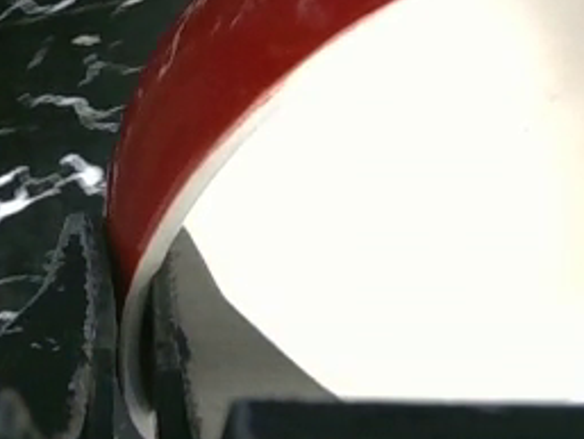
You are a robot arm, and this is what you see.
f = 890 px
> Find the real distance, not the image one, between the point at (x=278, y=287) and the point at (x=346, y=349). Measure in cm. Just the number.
1.9
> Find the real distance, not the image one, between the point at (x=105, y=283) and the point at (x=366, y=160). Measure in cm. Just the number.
8.0
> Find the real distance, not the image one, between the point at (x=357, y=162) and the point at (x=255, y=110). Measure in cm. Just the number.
7.5
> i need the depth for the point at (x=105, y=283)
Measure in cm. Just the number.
11.2
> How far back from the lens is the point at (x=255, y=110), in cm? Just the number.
10.6
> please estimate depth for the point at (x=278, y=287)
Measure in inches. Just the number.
7.0
